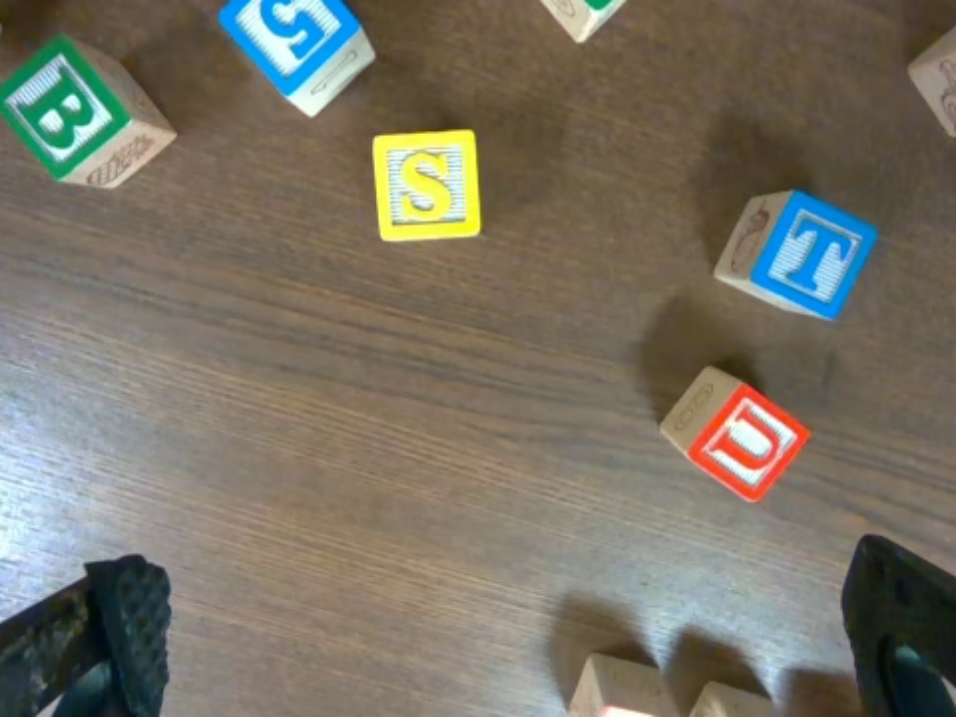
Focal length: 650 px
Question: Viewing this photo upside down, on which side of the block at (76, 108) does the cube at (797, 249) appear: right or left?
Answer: left

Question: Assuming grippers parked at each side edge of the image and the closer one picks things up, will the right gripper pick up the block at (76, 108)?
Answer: no

